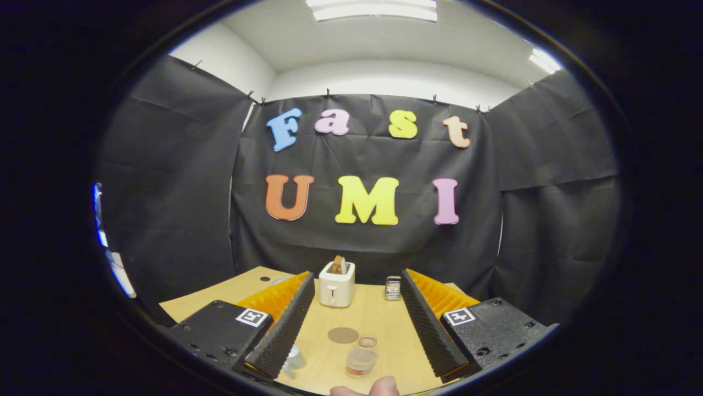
(1) What's the range from the camera to the white toaster @ (x=337, y=285)?
Solution: approx. 58.5 centimeters
(2) depth from camera for the round brown coaster @ (x=343, y=334)
Solution: approx. 40.5 centimeters
(3) Which is nearer to us in this shot, the wooden table @ (x=385, y=324) or the spot at pixel (x=323, y=198)?
Solution: the wooden table @ (x=385, y=324)
